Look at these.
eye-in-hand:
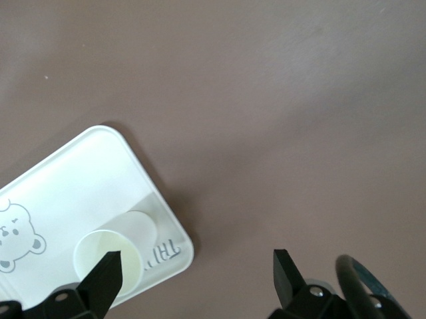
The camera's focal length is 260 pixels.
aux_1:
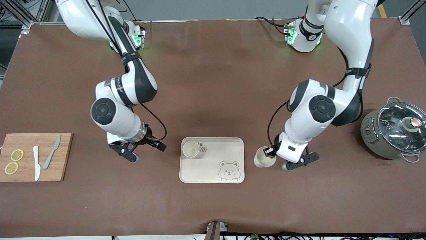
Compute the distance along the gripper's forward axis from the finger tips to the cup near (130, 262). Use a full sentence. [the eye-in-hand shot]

The approach-axis offset between the TCP and the cup near (130, 262) is 8.9 centimetres.

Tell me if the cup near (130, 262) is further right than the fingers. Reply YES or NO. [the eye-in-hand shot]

NO

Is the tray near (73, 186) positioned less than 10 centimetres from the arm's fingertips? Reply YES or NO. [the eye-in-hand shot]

NO

